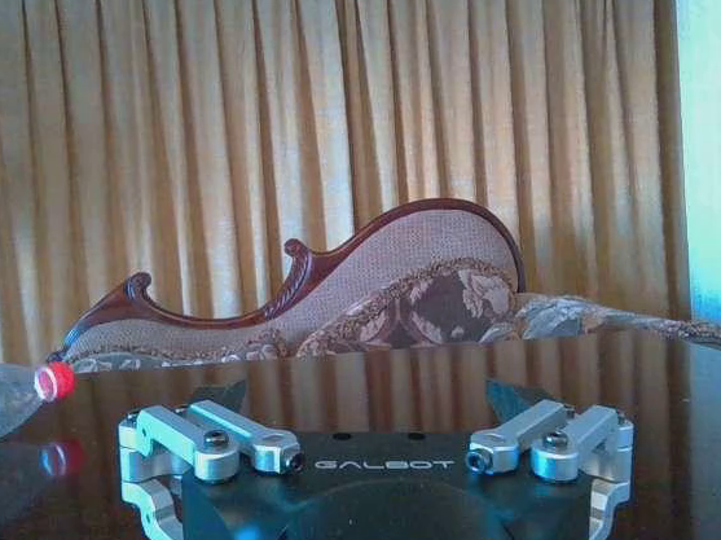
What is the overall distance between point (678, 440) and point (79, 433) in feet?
1.46

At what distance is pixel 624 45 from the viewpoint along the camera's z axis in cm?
241.6

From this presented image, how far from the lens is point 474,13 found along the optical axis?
2367 millimetres

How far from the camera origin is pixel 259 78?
7.499ft

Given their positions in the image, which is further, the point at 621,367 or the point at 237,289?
the point at 237,289

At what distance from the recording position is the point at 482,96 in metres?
2.39

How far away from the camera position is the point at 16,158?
7.323 ft

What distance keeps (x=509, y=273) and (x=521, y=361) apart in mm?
1312

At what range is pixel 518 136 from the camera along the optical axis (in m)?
2.40

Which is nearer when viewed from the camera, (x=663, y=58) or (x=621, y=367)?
(x=621, y=367)

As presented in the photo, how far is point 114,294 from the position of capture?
176.0cm

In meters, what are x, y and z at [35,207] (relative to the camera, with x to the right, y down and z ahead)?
(-1.484, -0.285, 2.248)

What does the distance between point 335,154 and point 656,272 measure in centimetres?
161.8

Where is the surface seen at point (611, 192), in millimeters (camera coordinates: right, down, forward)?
(1195, -370, 2444)

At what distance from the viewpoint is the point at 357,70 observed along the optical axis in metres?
2.33

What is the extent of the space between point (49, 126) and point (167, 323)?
1208mm

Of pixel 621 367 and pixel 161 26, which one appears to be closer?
pixel 621 367
